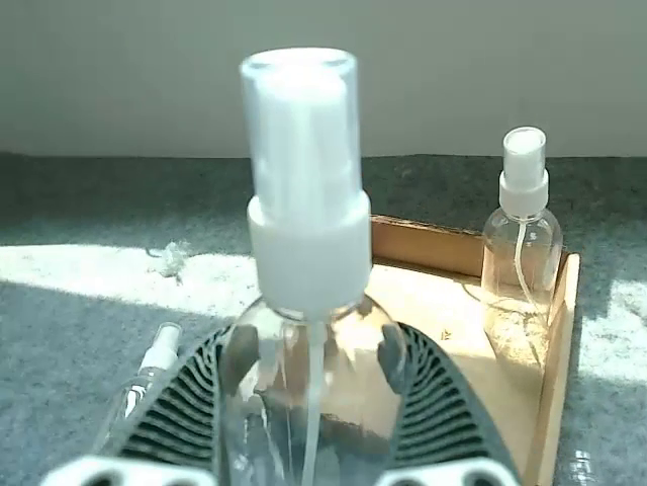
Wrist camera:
Depth to the spot at pixel (192, 330), please. Tell me briefly.
Maybe 35.4 cm.
Please estimate how far the spot at pixel (523, 218) lies from the spot at pixel (448, 92). Tell me briefly.
Best guess: 21.8 cm.
Which one is less deep in the scene, the spot at pixel (470, 332) or the spot at pixel (387, 377)? Tell me briefly.
Should be the spot at pixel (387, 377).
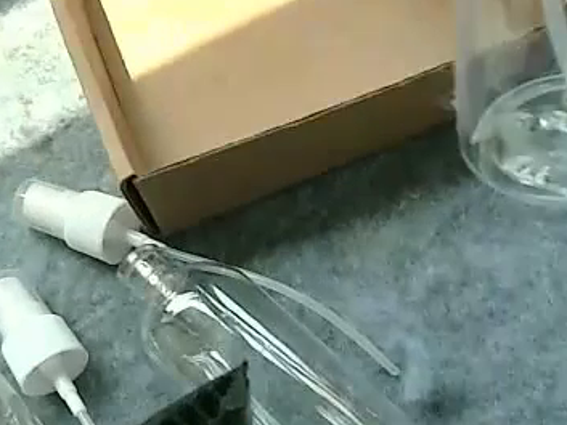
Depth to the spot at pixel (439, 279), please. Tell me briefly.
Maybe 24.2 cm.
Please estimate how far the spot at pixel (439, 279) lies from the spot at pixel (277, 286). Tell me briefly.
Best guess: 5.4 cm.
Which one is less deep in the scene, the spot at pixel (540, 287) or the spot at pixel (206, 419)? Tell me briefly.
Should be the spot at pixel (206, 419).
